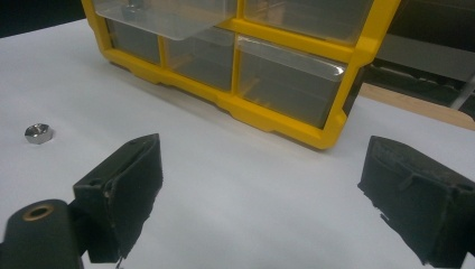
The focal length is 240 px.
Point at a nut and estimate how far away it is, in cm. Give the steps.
Position in the image: (38, 132)
Edge pixels: (38, 123), (38, 144)
Span in pixels = 144 - 123 = 21 px
Actual span ≈ 2.3 cm
Depth = focal length · actual span / span in pixels = 240 · 2.3 / 21 = 26.3 cm
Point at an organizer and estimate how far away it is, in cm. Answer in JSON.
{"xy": [268, 56], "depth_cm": 25.0}
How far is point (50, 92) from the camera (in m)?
0.341
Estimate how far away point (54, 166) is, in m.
0.245
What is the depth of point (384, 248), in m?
0.202
